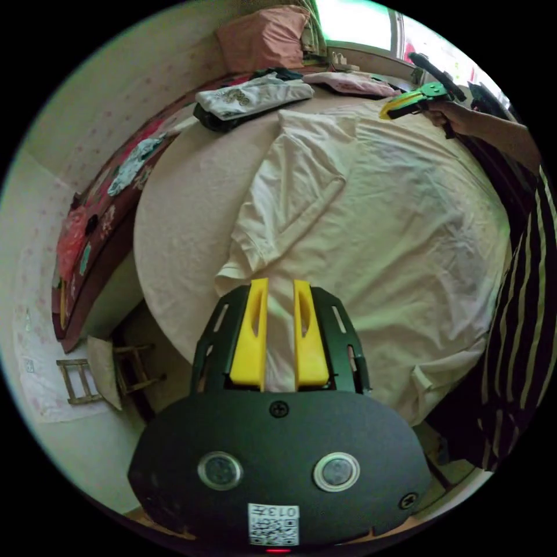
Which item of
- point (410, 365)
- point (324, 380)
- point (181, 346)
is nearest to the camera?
point (324, 380)

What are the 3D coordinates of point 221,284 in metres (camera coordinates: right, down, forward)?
(-0.073, 0.001, 0.195)

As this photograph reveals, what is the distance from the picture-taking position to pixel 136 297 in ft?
2.645

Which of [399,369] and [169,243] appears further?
[169,243]

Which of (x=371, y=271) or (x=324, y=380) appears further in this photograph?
(x=371, y=271)

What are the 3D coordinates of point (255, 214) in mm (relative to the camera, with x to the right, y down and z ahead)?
(-32, -87, 195)

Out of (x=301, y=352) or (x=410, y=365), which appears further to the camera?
(x=410, y=365)

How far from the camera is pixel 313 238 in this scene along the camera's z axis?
19.0cm

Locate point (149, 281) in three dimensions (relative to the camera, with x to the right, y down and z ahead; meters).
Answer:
(-0.220, -0.003, 0.223)

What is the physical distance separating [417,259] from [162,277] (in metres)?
0.367

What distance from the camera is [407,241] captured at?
0.554 ft

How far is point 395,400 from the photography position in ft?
0.442

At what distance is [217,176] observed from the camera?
0.240 metres

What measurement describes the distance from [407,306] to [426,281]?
0.044 meters

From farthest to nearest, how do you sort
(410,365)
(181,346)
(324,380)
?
(181,346), (410,365), (324,380)

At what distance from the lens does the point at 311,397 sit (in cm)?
4.8

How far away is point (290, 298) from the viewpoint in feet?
0.592

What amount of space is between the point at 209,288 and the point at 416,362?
27.8 centimetres

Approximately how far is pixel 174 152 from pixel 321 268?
49.2 cm

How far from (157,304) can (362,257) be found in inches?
11.78

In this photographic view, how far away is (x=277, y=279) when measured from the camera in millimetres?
187

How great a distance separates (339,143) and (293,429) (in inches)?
14.26

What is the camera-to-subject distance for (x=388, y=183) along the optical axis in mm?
188
